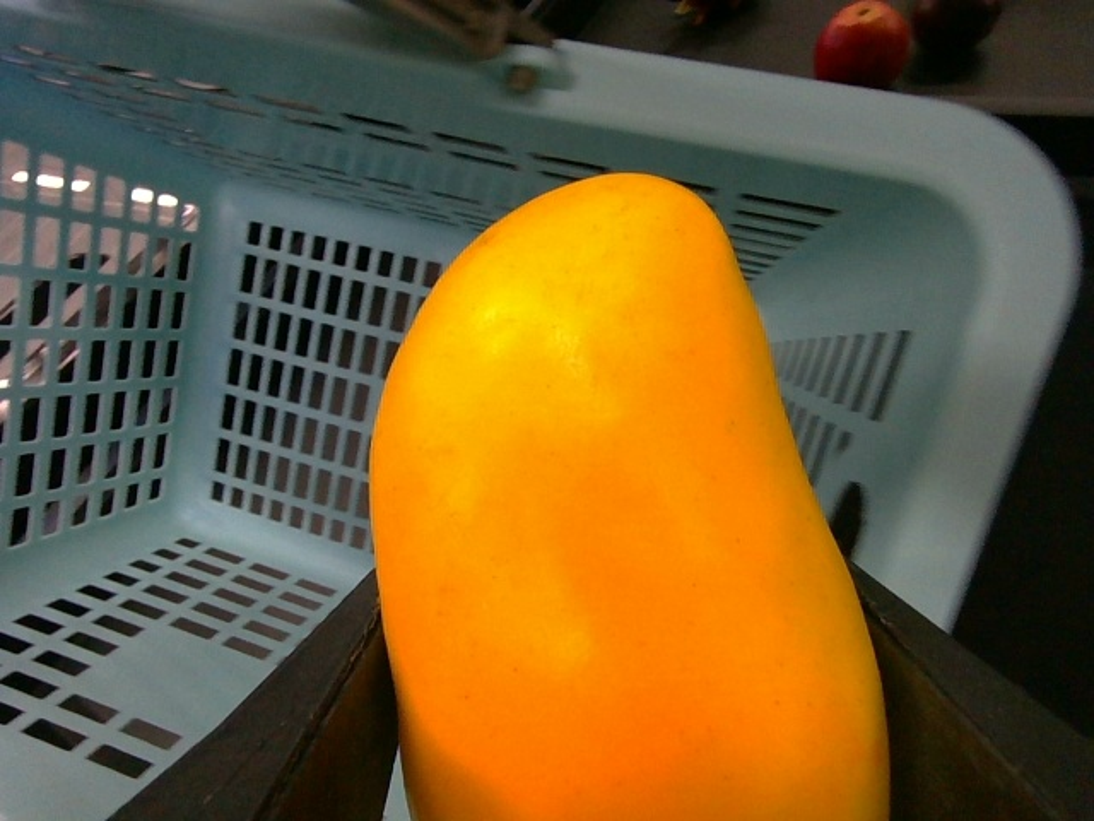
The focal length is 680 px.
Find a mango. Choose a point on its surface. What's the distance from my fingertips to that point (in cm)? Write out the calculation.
Where the fingertips would meet: pixel (601, 571), depth: about 10.0 cm
Mango: pixel (624, 625), depth: about 6.6 cm
Ahead = object depth - fingertip depth = 6.6 - 10.0 = -3.4 cm
Right of the fingertips: about 0.0 cm
Down from the fingertips: about -0.3 cm
Straight-line distance = sqrt(ahead^2 + right^2 + down^2) = sqrt((-3.4)^2 + 0.0^2 + (-0.3)^2) = 3.4 cm
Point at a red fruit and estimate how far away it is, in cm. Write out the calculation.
Location: (864, 43)
Edge pixels: (819, 36), (909, 48)
Size in pixels = sqrt((909 - 819)^2 + (48 - 36)^2) = 91 px
True size: about 9.1 cm
Distance from the camera = focal length * true size / size in pixels = 680 * 9.1 / 91 = 68.0 cm
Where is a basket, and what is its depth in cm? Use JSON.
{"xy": [245, 183], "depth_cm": 35.3}
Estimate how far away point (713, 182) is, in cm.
16.6
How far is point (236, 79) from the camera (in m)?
0.184
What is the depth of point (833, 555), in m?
0.075
